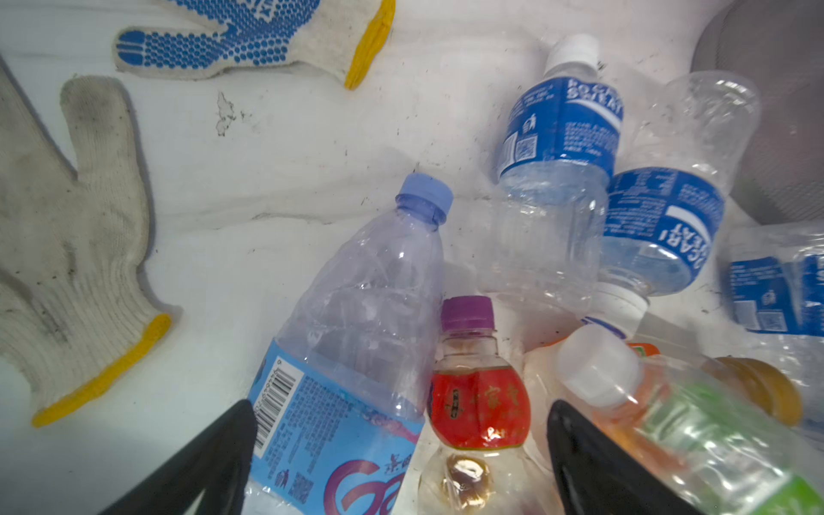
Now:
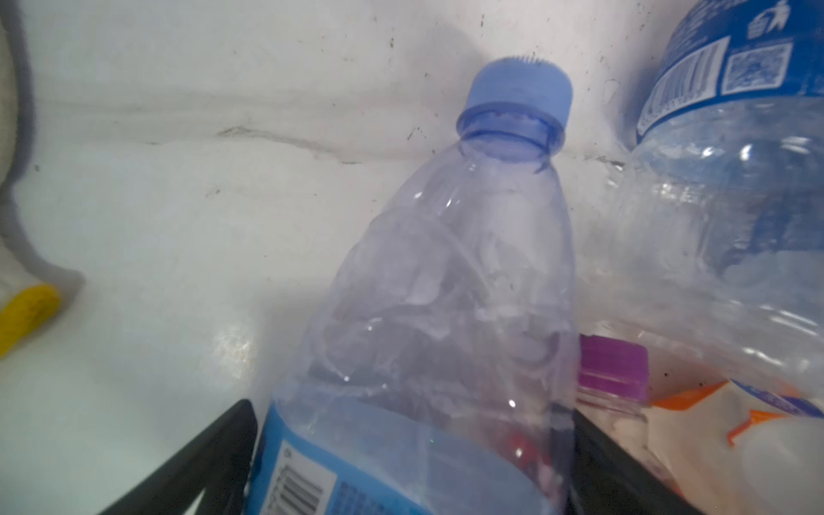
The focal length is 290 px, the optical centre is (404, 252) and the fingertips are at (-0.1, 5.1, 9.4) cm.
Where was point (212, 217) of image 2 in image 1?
[250, 265]
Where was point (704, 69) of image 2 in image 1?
[509, 149]
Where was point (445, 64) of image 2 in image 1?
[379, 159]
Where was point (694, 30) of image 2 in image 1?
[508, 126]
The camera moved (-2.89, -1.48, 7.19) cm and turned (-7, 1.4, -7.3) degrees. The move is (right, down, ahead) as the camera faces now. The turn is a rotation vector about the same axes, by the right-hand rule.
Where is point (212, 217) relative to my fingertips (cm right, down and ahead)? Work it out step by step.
Same point in image 1: (250, 265)
Lens distortion: small
Corrected for the turn = (250, 265) rotated by (7, -1.4, 7.3) degrees = (242, 209)
Disparity in x = 242 - 212 = 30 px
Pixels from centre = 242 - 404 = -162 px
Depth = (focal length * move right - pixels from centre * move ahead) / disparity = (290 * (-2.89) - (-162) * 7.19) / 30 = (-838.1 - (-1164.78)) / 30 = 326.68 / 30 = 10.9 cm
Right of the camera = (x - centre x) * depth / focal length = (212 - 404) * 10.9 / 290 = -7.2 cm
Down from the camera = (y - centre y) * depth / focal length = (217 - 252) * 10.9 / 290 = -1.3 cm
From the fingertips = (right, down, depth) - fingertips = (-7.2, -1.3, 10.9) - (-0.1, 5.1, 9.4) = (-7.1, -6.4, 1.5) cm
Would closing now pinch that exact spot? no
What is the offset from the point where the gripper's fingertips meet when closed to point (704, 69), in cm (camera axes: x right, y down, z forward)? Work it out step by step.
Same point in image 1: (509, 149)
Lens distortion: small
Corrected for the turn = (509, 149) rotated by (7, -1.4, 7.3) degrees = (521, 123)
Disparity in x = 521 - 704 = -183 px
Pixels from centre = 521 - 404 = 117 px
Depth = (focal length * move right - pixels from centre * move ahead) / disparity = (290 * (-2.89) - 117 * 7.19) / (-183) = (-838.1 - 841.23) / (-183) = -1679.33 / (-183) = 9.2 cm
Right of the camera ≈ 9.5 cm
Down from the camera ≈ -5.4 cm
From the fingertips = (right, down, depth) - fingertips = (9.5, -5.4, 9.2) - (-0.1, 5.1, 9.4) = (9.6, -10.5, -0.2) cm
Would closing now pinch that exact spot? no
